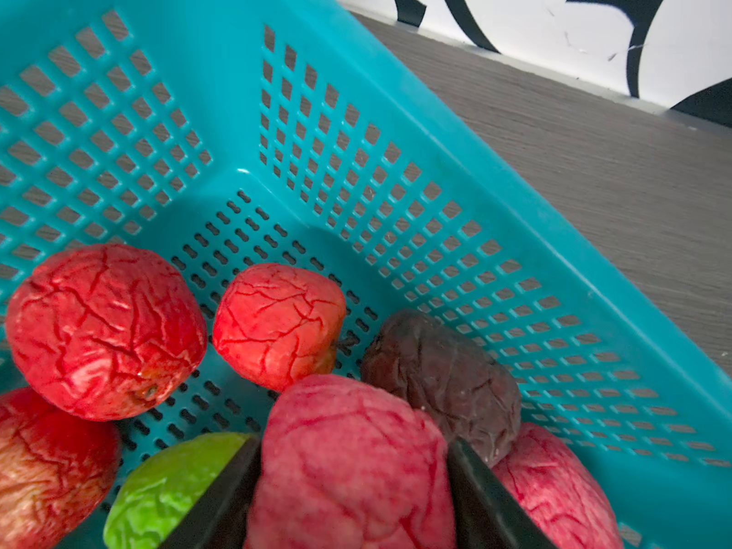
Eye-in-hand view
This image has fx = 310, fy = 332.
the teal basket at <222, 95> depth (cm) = 14.9
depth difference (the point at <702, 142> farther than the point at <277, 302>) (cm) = 14.8
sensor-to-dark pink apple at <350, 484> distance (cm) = 7.1
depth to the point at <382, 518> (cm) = 6.9
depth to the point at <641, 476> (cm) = 15.6
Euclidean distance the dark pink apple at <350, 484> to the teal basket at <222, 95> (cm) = 16.3
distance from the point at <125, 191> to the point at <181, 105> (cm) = 4.9
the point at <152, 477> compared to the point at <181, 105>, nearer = point at <152, 477>
